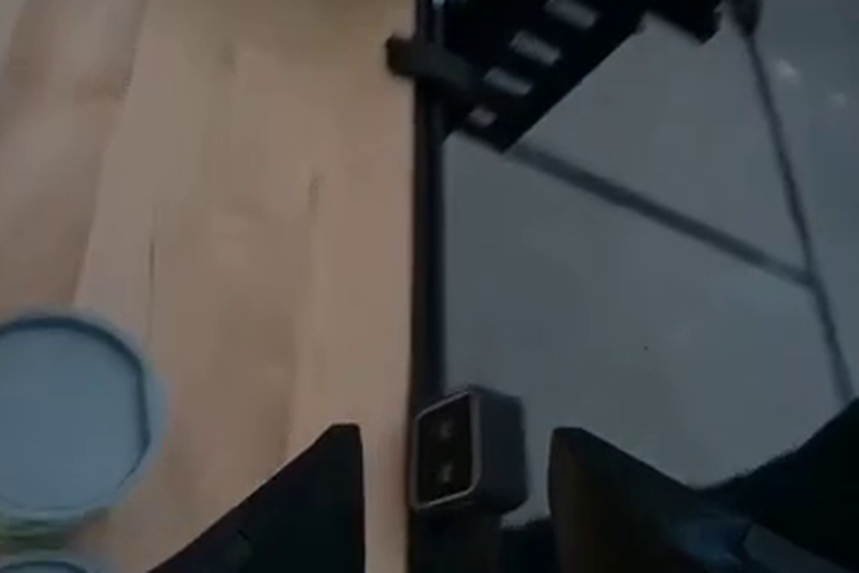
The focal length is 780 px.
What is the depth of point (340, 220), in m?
0.39
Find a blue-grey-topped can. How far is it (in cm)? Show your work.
Position in the image: (48, 395)
Edges: (6, 323), (85, 520)
Size in the image = √((85 - 6)² + (520 - 323)²) = 212 px
True size ≈ 6.5 cm
Depth = focal length × true size / size in the image = 780 × 6.5 / 212 = 23.9 cm
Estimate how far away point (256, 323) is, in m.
0.34
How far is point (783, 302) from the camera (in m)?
2.28
